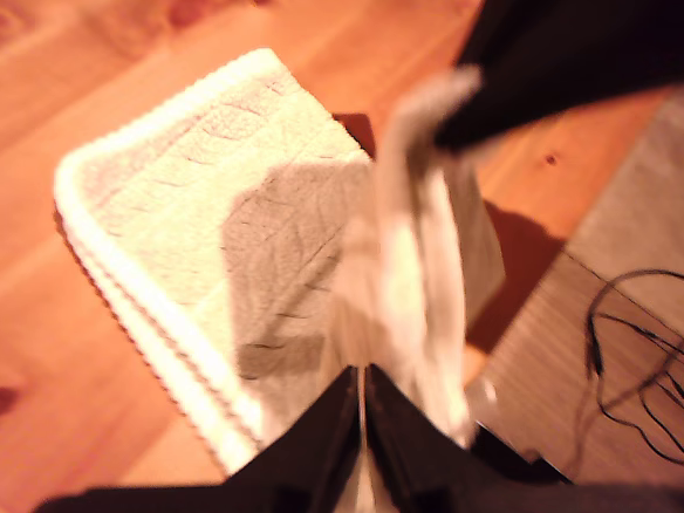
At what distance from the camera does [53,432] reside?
20.0 cm

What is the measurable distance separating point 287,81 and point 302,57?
0.083 ft

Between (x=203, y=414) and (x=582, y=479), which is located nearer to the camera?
(x=203, y=414)

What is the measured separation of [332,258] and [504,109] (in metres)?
0.123

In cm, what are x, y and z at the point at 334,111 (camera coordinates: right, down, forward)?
(-0.4, -7.9, 29.1)

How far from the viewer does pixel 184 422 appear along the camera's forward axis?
21.1cm

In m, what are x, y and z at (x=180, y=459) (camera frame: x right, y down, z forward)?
(-0.062, 0.079, 0.205)

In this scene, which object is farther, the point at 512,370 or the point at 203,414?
the point at 512,370

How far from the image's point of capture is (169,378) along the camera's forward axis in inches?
8.49

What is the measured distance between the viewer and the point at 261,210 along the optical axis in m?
0.254

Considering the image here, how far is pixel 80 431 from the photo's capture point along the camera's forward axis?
202 millimetres

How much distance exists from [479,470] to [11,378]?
193mm

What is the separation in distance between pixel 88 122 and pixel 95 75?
29 mm

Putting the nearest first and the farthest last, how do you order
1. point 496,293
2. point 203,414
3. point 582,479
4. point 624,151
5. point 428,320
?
point 428,320 < point 203,414 < point 496,293 < point 624,151 < point 582,479

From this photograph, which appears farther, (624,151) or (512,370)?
(512,370)

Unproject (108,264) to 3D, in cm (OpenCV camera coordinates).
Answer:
(-9.9, 0.3, 22.6)

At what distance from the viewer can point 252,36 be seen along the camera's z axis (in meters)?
0.300

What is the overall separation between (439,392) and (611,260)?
1276 millimetres

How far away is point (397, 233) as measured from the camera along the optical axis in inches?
5.61

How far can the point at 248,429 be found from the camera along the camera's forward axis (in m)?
0.215

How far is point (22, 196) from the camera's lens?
0.235m

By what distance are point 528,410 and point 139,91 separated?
100.0 cm

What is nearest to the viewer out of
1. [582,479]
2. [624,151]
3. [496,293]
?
[496,293]
